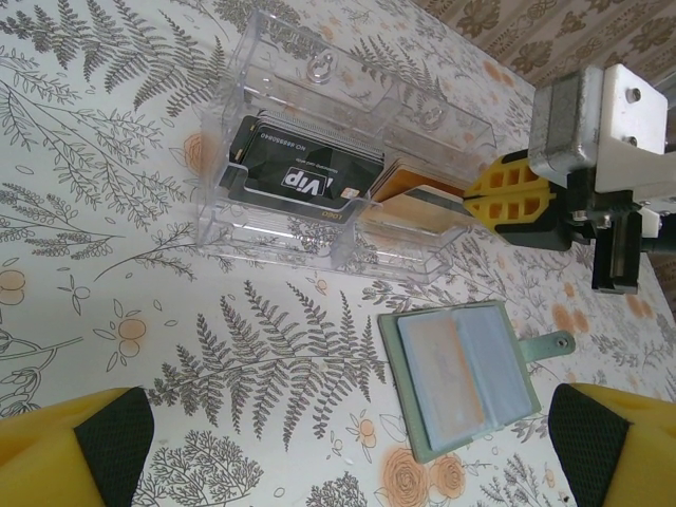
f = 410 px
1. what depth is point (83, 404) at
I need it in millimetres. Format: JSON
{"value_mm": 81}
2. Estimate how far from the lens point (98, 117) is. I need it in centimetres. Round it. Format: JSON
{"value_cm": 25}
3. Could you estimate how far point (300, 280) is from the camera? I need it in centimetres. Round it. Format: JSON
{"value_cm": 28}
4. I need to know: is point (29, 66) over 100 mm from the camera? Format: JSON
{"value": true}
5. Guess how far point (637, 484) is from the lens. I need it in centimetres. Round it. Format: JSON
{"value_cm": 7}
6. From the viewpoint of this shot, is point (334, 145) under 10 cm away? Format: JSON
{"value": false}
